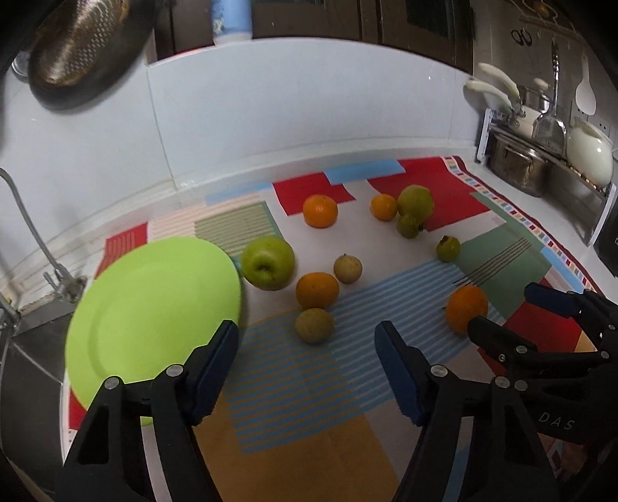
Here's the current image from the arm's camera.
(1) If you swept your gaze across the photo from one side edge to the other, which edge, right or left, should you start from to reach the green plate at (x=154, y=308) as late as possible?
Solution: right
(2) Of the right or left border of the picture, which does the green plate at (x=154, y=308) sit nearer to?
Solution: left
